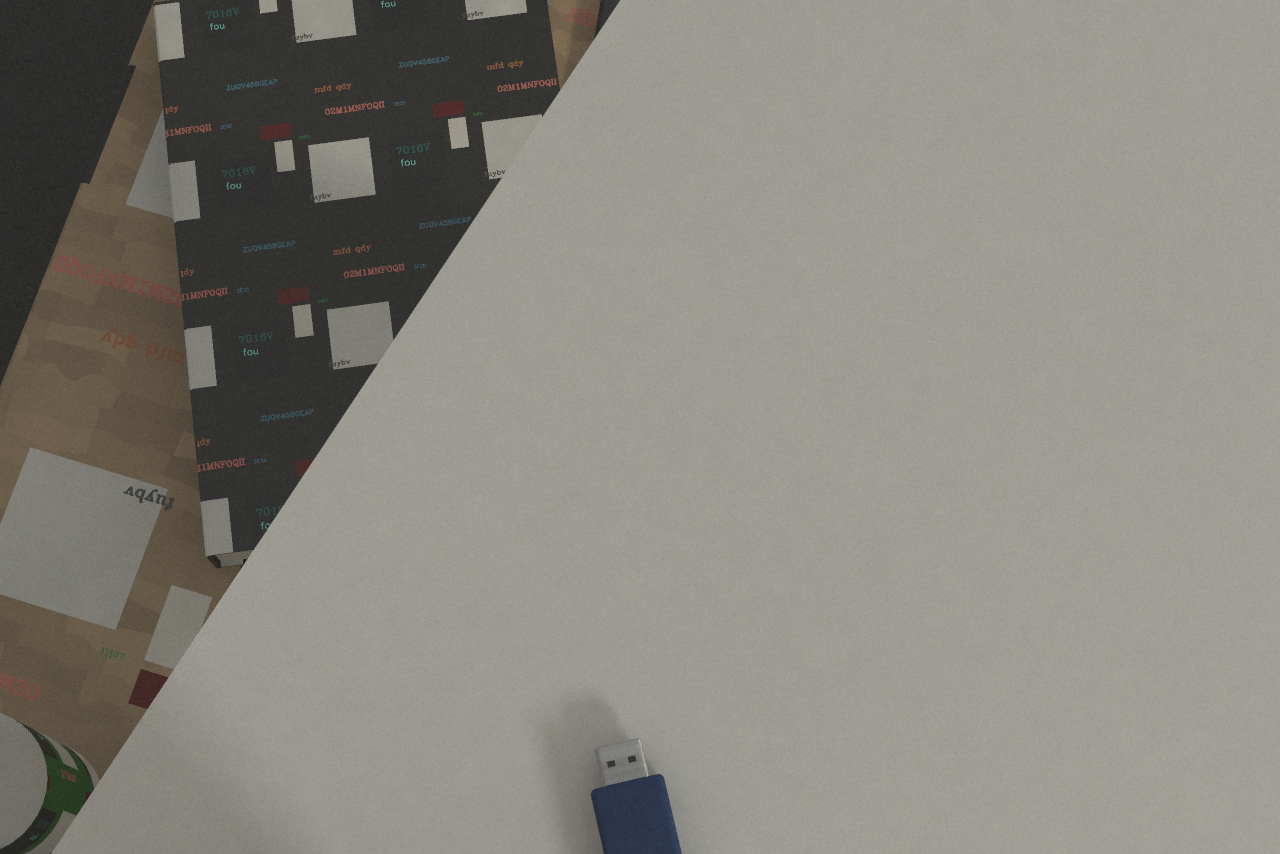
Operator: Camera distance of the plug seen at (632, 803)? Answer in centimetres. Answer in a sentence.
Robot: The camera is 37.5cm from the plug seen at (632, 803).
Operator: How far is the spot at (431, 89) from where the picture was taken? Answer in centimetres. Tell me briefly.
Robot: Estimated at 91.8cm.
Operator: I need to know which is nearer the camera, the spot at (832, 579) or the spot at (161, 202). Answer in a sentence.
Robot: The spot at (832, 579) sits closer.
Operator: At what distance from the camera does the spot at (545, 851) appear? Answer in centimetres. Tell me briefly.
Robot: 38.0cm, roughly.
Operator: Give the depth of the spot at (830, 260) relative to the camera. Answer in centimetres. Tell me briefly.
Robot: Close to 40.9cm.
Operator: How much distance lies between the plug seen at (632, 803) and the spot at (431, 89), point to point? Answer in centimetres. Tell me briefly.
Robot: roughly 58.6cm
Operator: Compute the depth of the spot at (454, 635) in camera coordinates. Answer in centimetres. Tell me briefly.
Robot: Close to 39.0cm.
